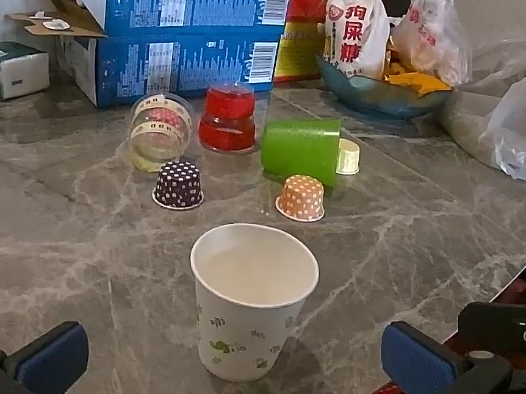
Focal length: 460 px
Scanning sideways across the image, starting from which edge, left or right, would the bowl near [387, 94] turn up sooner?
Right.
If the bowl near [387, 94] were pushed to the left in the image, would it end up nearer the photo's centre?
Yes.
